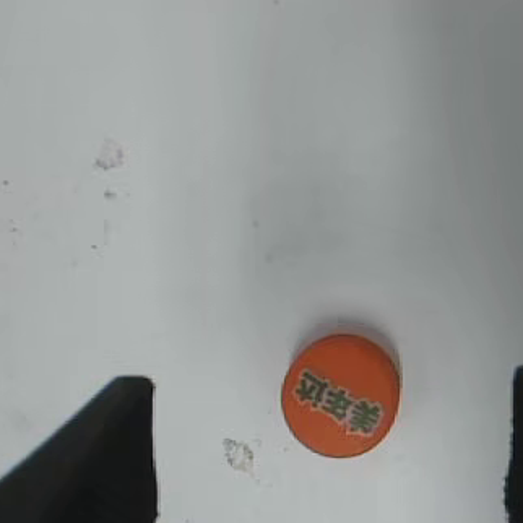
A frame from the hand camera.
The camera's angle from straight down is 14 deg.
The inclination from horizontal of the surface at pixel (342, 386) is 7 deg.
